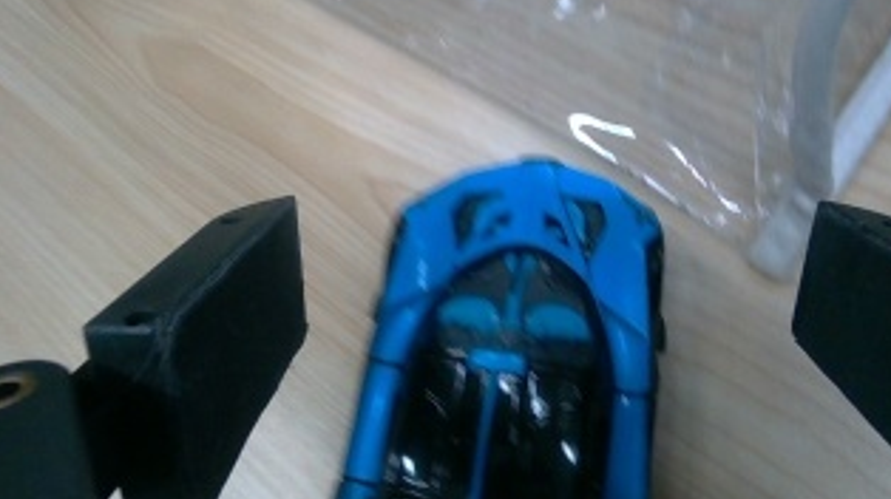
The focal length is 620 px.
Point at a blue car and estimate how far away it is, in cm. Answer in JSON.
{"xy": [497, 455], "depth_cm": 12.1}
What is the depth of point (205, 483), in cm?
6.9
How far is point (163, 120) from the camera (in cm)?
22.0
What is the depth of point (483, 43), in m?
0.216
